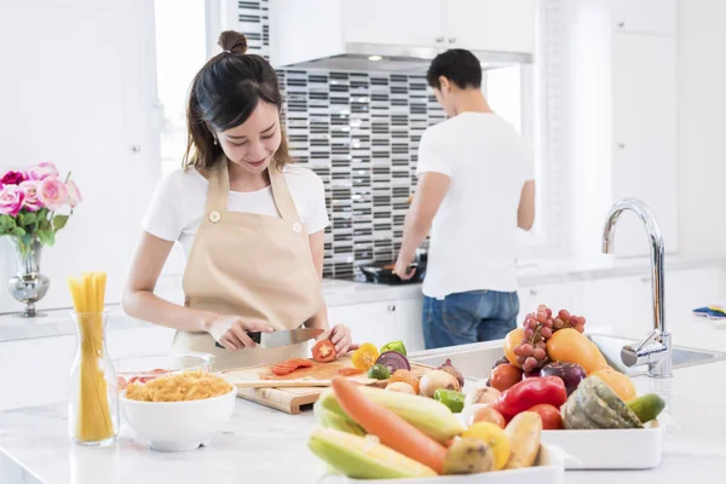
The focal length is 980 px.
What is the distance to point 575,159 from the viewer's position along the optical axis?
512cm

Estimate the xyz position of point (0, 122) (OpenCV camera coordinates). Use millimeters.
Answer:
(-1277, -420, 3441)

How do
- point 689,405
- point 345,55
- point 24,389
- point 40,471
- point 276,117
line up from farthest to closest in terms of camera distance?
1. point 345,55
2. point 24,389
3. point 276,117
4. point 689,405
5. point 40,471

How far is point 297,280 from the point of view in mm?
2420

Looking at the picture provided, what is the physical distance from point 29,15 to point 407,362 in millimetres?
2197

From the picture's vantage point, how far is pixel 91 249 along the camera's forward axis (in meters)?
3.64

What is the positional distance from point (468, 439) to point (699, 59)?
440cm

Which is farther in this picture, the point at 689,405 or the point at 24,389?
the point at 24,389

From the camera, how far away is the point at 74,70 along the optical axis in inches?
141

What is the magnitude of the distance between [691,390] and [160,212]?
1279mm

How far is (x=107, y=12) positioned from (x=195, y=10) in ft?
1.52

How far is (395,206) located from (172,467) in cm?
321

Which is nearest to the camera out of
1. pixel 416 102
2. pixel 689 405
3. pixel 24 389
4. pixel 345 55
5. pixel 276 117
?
pixel 689 405

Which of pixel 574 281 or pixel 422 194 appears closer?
pixel 422 194

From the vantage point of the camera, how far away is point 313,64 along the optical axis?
4137 millimetres

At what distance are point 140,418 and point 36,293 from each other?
6.42 ft

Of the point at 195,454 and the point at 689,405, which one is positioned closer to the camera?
the point at 195,454

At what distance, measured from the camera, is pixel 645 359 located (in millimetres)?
2137

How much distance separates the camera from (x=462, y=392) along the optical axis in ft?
6.24

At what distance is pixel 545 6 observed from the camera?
505 cm

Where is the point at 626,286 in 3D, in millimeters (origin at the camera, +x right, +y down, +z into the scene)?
(1238, 208, 4594)

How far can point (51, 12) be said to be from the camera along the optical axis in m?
3.51

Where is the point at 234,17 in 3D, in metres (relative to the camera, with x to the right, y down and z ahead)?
(-0.53, -0.93, 4.05)
